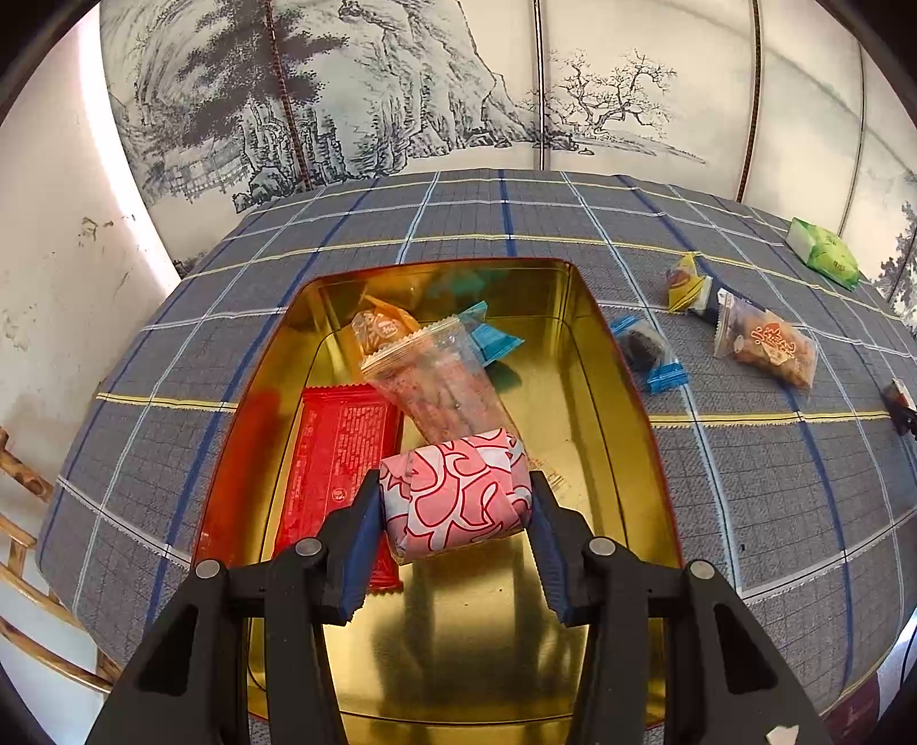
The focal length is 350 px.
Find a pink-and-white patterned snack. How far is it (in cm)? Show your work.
Pixel: (456, 496)
Edge pixels: (383, 513), (529, 473)
Apparent span = sqrt((529 - 383)^2 + (513 - 473)^2) = 151 px
Real span: about 4.7 cm
Distance = focal length * real span / apparent span = 350 * 4.7 / 151 = 10.9 cm
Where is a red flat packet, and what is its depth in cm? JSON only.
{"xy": [339, 459], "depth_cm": 16.3}
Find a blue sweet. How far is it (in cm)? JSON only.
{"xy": [493, 341], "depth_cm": 19.6}
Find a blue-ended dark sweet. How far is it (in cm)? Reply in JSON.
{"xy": [648, 356], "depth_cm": 19.2}
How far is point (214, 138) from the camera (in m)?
0.478
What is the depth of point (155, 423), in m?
0.207
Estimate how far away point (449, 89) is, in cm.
48.4
